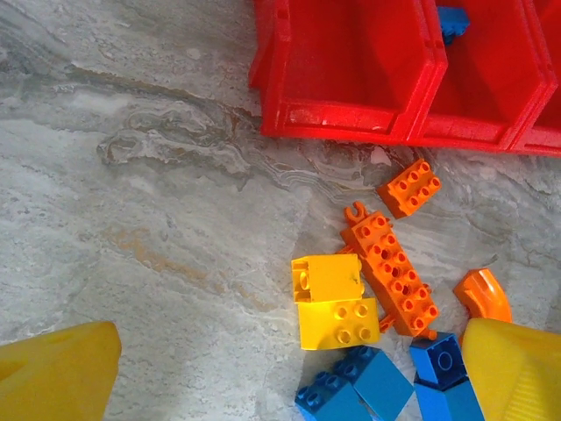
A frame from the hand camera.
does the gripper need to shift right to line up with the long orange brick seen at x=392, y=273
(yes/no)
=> yes
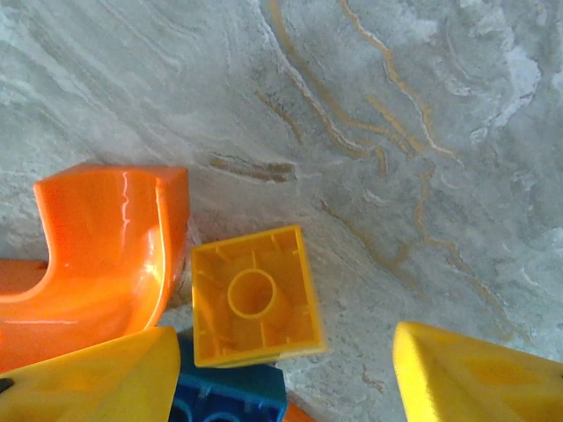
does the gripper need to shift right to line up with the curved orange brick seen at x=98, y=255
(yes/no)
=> no
